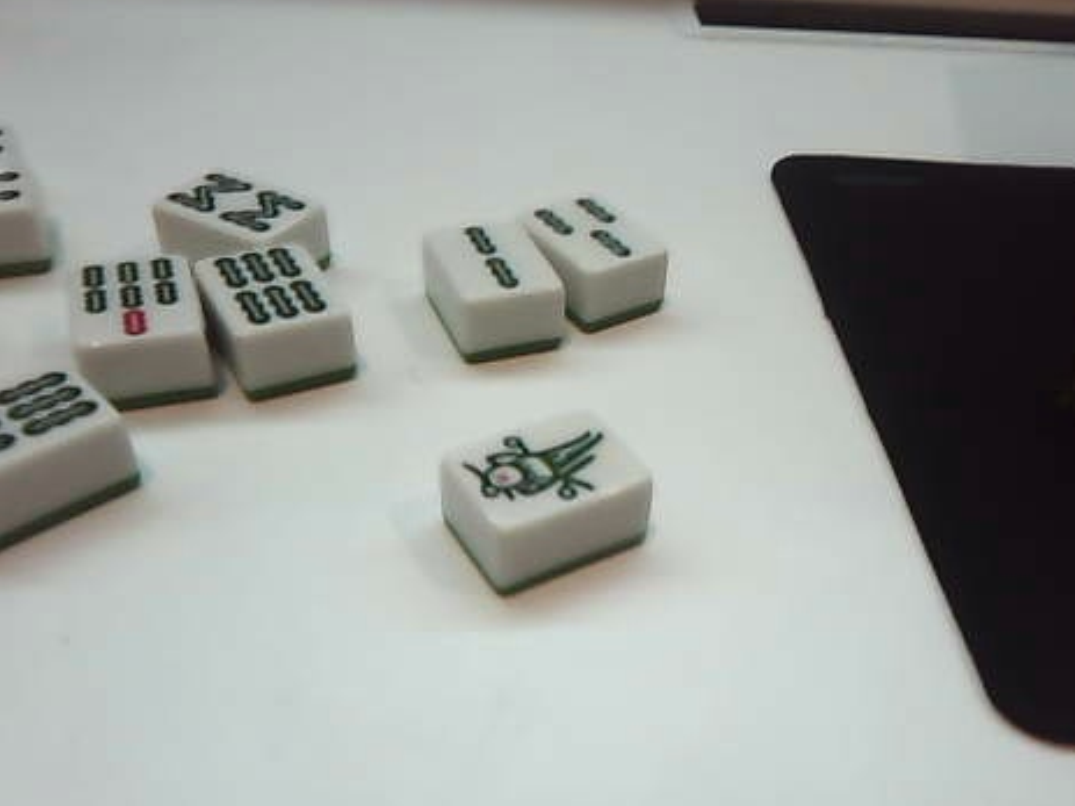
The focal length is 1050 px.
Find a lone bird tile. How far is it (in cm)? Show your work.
Position in the image: (546, 500)
Endpoints: (453, 535), (638, 462)
Apparent size = √((638 − 453)² + (535 − 462)²) = 199 px
Physical size ≈ 4.8 cm
Depth = focal length × physical size / apparent size = 1050 × 4.8 / 199 = 25.3 cm
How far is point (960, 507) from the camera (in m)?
0.28
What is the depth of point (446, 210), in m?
0.39
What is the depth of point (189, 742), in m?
0.22
